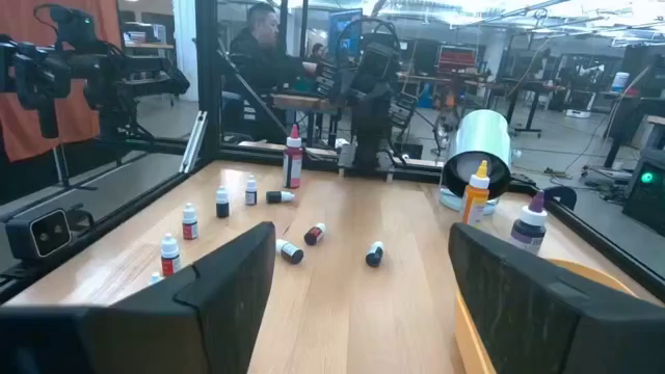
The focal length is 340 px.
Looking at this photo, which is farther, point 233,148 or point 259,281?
point 233,148

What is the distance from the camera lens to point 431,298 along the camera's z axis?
0.378 m

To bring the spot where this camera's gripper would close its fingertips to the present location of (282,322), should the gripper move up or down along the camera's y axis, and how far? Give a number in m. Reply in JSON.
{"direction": "down", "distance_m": 0.114}

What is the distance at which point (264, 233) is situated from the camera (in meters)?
0.094

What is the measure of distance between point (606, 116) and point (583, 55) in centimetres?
77.5

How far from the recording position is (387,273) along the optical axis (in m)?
0.416

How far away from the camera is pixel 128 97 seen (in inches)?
29.77

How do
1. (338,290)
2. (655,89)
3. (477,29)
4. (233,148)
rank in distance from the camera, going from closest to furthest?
1. (338,290)
2. (233,148)
3. (655,89)
4. (477,29)

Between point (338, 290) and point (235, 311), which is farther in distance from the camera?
point (338, 290)

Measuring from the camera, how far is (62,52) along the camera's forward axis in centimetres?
64.8

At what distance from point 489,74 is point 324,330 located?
448.0cm

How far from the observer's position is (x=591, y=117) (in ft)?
12.639

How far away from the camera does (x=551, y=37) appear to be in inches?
157.11

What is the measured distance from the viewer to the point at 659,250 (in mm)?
2379

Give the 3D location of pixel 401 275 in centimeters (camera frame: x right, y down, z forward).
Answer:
(8.7, 11.1, 41.4)

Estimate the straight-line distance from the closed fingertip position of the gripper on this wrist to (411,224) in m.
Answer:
0.461

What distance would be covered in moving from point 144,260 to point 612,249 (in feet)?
2.123

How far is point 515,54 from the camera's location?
13.278ft

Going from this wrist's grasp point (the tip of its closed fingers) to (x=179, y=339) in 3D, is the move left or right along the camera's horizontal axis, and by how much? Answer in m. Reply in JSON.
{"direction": "left", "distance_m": 0.034}

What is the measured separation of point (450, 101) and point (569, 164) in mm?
1574

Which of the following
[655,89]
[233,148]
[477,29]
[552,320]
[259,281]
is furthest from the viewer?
[477,29]

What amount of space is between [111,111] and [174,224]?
442 millimetres

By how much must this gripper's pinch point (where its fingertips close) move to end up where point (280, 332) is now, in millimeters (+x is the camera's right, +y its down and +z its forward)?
(-58, 119, 203)

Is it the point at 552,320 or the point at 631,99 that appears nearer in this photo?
the point at 552,320

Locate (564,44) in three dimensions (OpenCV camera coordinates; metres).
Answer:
(2.773, -1.679, 3.950)

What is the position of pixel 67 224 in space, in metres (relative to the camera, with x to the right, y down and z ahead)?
(-0.310, 0.046, 0.391)
